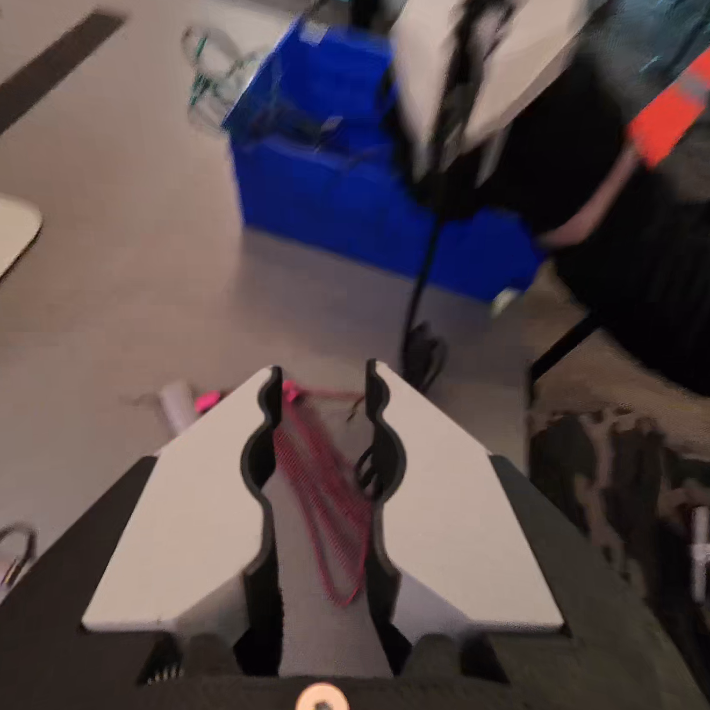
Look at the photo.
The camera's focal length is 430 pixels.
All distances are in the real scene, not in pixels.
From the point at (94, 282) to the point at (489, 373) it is 14.3 inches.
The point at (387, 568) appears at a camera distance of 2.6 inches.
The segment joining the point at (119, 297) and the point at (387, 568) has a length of 15.0 inches.
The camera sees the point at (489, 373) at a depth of 16.2 inches.
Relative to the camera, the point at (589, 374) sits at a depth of 55.8 inches.
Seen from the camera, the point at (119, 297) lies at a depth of 14.7 inches.
